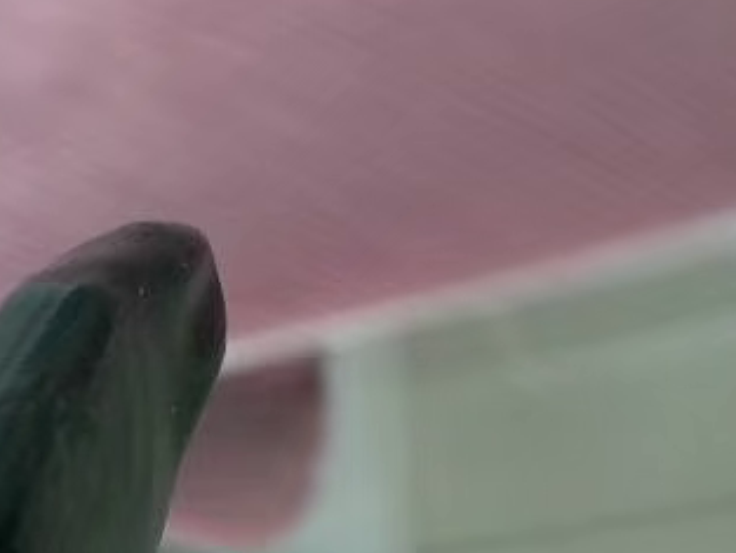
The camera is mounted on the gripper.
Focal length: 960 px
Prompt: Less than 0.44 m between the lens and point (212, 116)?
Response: Yep

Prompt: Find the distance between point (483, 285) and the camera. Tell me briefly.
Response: From the viewpoint of this photo, point (483, 285) is 0.148 m away.

